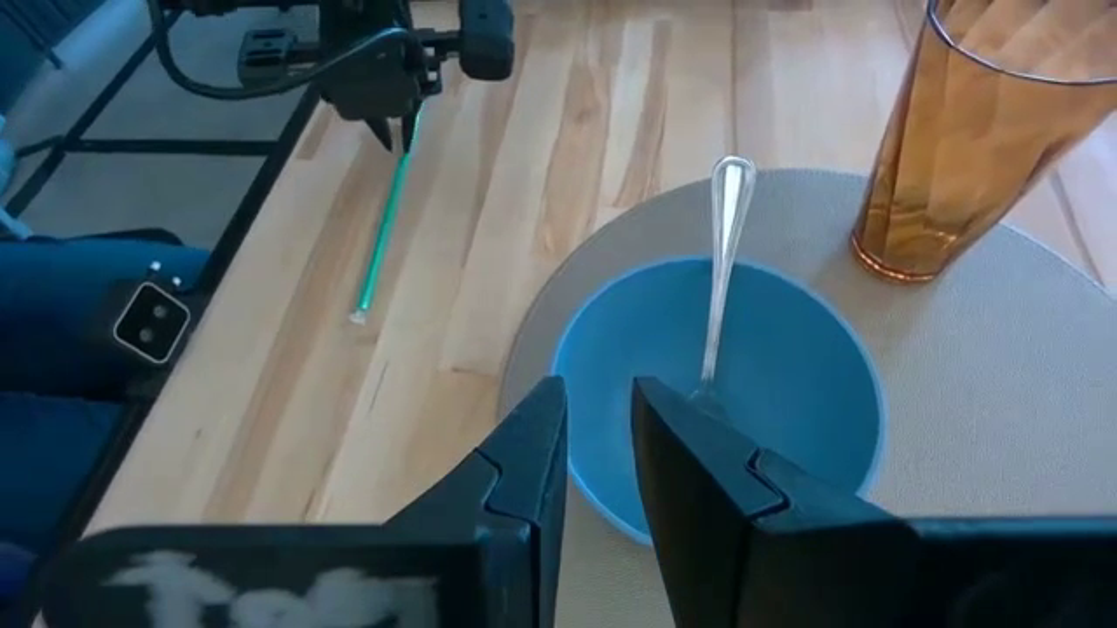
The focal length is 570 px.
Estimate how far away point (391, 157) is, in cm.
47.4
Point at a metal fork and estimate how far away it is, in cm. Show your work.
Pixel: (719, 262)
Edges: (710, 385), (736, 156)
Size in the image = √((736 − 710)² + (385 − 156)²) = 230 px
Real size ≈ 12.2 cm
Distance = focal length × real size ÷ size in the image = 570 × 12.2 ÷ 230 = 30.2 cm
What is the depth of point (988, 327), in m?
0.335
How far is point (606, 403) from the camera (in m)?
0.308
